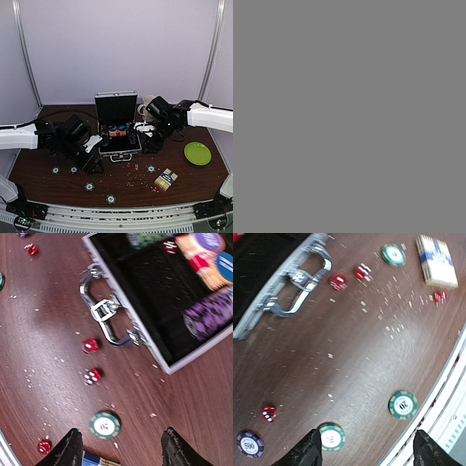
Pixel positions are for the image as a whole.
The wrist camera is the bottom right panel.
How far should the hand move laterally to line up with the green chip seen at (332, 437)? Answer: 4.6 centimetres to the left
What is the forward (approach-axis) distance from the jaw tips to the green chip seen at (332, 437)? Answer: 6.6 centimetres
